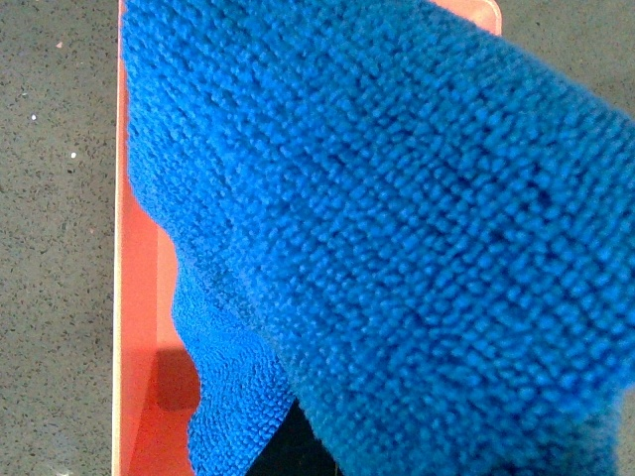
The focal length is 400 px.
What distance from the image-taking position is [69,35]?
0.286 meters

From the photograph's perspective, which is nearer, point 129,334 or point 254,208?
point 254,208

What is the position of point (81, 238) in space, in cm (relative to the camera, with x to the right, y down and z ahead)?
(-17.3, -0.3, 28.7)

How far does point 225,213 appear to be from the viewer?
6.8cm

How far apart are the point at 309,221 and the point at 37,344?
304 millimetres

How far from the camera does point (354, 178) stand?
0.062 m

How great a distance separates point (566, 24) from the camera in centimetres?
42.5

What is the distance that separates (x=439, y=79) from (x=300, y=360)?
52mm

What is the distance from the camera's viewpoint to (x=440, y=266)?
0.193 feet

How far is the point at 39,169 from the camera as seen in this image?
27.9cm

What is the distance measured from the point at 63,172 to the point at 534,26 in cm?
46.7

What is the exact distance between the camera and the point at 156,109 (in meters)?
0.069

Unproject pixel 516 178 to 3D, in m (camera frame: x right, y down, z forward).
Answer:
(0.031, -0.010, 0.061)

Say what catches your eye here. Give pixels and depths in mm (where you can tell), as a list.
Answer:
- bright blue towel [397,239]: 60 mm
- pink bin [140,298]

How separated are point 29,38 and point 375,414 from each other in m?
0.351

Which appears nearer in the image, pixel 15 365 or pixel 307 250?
pixel 307 250

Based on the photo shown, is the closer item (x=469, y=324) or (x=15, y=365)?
(x=469, y=324)

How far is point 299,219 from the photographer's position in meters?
0.062
